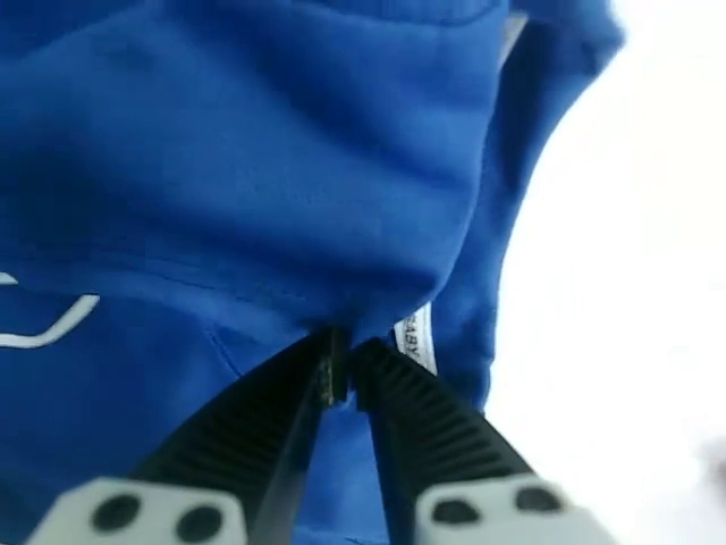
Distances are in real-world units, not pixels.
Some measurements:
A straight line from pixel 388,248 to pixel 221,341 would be 5.3 centimeters long.
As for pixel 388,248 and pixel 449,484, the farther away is pixel 388,248.
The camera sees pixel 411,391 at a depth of 11.0 centimeters.
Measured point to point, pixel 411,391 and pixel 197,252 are 6.4 centimeters apart.
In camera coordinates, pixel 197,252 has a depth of 12.9 centimeters.
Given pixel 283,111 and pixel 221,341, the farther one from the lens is pixel 221,341.
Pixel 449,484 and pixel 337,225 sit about 6.4 centimeters from each other.
